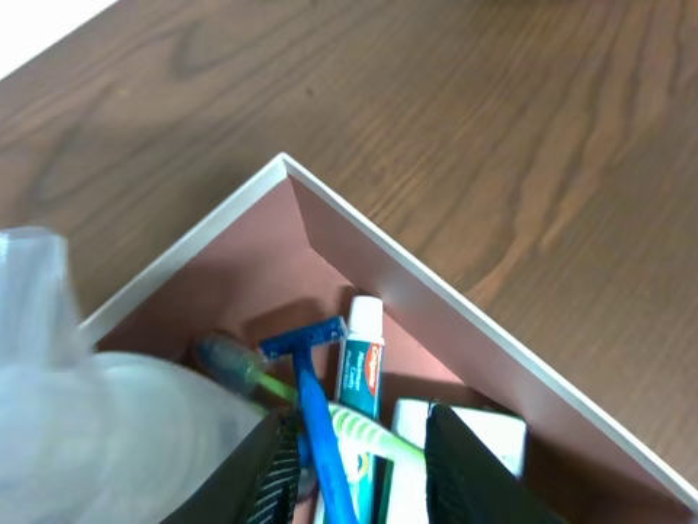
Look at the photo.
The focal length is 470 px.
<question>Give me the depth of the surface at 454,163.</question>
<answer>The z-distance from the camera to the surface at 454,163 is 0.286 m.</answer>
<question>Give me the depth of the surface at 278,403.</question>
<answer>Looking through the camera, the surface at 278,403 is about 0.221 m away.</answer>
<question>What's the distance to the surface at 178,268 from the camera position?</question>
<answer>The surface at 178,268 is at a depth of 0.182 m.</answer>
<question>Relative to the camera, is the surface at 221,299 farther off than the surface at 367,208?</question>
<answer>Nope</answer>
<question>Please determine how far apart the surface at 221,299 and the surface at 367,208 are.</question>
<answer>Measured in 3D, the distance from the surface at 221,299 to the surface at 367,208 is 0.100 m.</answer>
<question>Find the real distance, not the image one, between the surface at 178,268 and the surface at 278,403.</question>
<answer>The estimated distance from the surface at 278,403 to the surface at 178,268 is 0.082 m.</answer>
